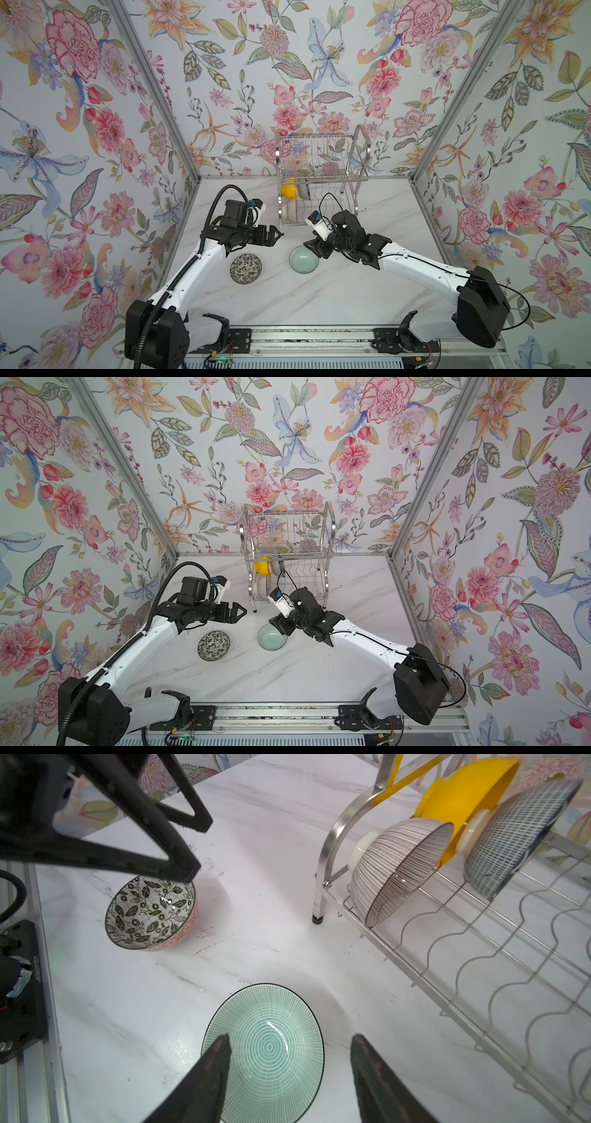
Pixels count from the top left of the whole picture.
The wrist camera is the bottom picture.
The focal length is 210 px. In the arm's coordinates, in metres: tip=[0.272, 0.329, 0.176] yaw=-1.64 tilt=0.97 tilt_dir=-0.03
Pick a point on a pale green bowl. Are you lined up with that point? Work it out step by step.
Pale green bowl: at (265, 1051)
Where the gripper would land, going straight down: (293, 1047)
Error right in the image ≈ -0.032 m
Error up in the image ≈ -0.003 m
Image right, in the arm's axes = (cos(yaw), sin(yaw)) = (cos(-1.64), sin(-1.64)) = (-0.069, -0.998)
Image up, in the arm's axes = (-sin(yaw), cos(yaw)) = (0.998, -0.069)
Move = error right × image right + error up × image up = -0.032 × (-0.069, -0.998) + (-0.003) × (0.998, -0.069) = (-0.001, 0.032) m
New position = tip + move = (0.272, 0.329) + (-0.001, 0.032) = (0.271, 0.361) m
Distance to move = √((-0.001)² + 0.032²) = 0.032 m
Lined up (within 0.02 m)? 0.032 ≥ 0.02, so no
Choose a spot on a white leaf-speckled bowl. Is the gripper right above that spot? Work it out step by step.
White leaf-speckled bowl: at (150, 914)
Where the gripper would land, going straight down: (293, 1047)
Error right in the image ≈ -0.213 m
Error up in the image ≈ 0.169 m
Image right, in the arm's axes = (cos(yaw), sin(yaw)) = (cos(-1.64), sin(-1.64)) = (-0.069, -0.998)
Image up, in the arm's axes = (-sin(yaw), cos(yaw)) = (0.998, -0.069)
Move = error right × image right + error up × image up = -0.213 × (-0.069, -0.998) + 0.169 × (0.998, -0.069) = (0.183, 0.201) m
New position = tip + move = (0.272, 0.329) + (0.183, 0.201) = (0.455, 0.530) m
Distance to move = √(0.183² + 0.201²) = 0.272 m
Lined up (within 0.02 m)? 0.272 ≥ 0.02, so no
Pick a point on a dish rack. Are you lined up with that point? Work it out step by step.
Dish rack: at (335, 837)
Where the gripper would land, going straight down: (293, 1047)
Error right in the image ≈ 0.047 m
Error up in the image ≈ 0.162 m
Image right, in the arm's axes = (cos(yaw), sin(yaw)) = (cos(-1.64), sin(-1.64)) = (-0.069, -0.998)
Image up, in the arm's axes = (-sin(yaw), cos(yaw)) = (0.998, -0.069)
Move = error right × image right + error up × image up = 0.047 × (-0.069, -0.998) + 0.162 × (0.998, -0.069) = (0.158, -0.058) m
New position = tip + move = (0.272, 0.329) + (0.158, -0.058) = (0.430, 0.271) m
Distance to move = √(0.158² + (-0.058)²) = 0.168 m
Lined up (within 0.02 m)? 0.168 ≥ 0.02, so no
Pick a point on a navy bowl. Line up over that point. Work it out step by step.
Navy bowl: at (517, 837)
Where the gripper would land, going straight down: (293, 1047)
Error right in the image ≈ 0.209 m
Error up in the image ≈ 0.153 m
Image right, in the arm's axes = (cos(yaw), sin(yaw)) = (cos(-1.64), sin(-1.64)) = (-0.069, -0.998)
Image up, in the arm's axes = (-sin(yaw), cos(yaw)) = (0.998, -0.069)
Move = error right × image right + error up × image up = 0.209 × (-0.069, -0.998) + 0.153 × (0.998, -0.069) = (0.138, -0.219) m
New position = tip + move = (0.272, 0.329) + (0.138, -0.219) = (0.410, 0.110) m
Distance to move = √(0.138² + (-0.219)²) = 0.259 m
Already lined up (within 0.02 m)? 0.259 ≥ 0.02, so no
